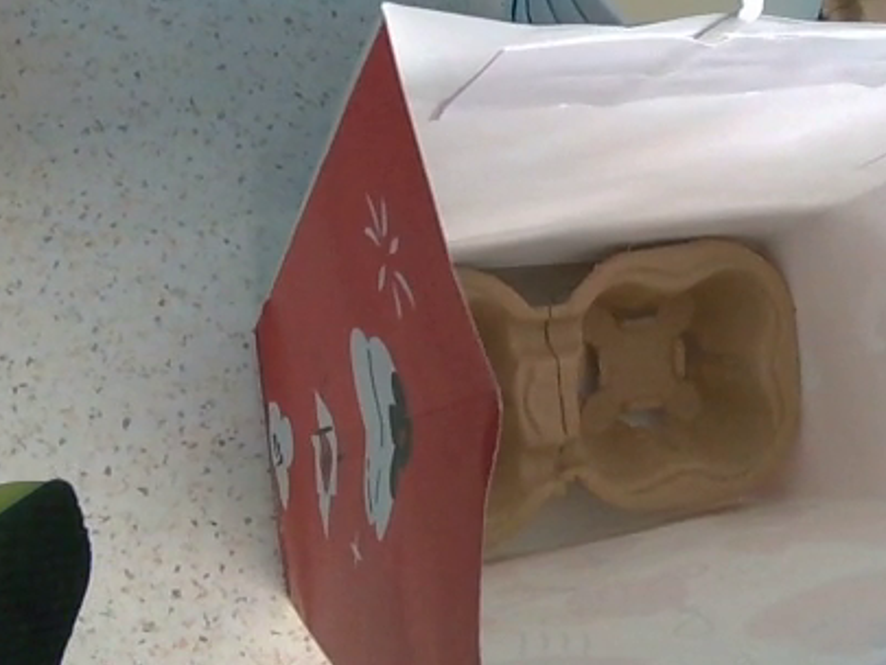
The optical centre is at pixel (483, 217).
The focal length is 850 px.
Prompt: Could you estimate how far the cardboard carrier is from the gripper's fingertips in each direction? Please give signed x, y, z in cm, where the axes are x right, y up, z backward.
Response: (7.4, -3.9, -29.2)

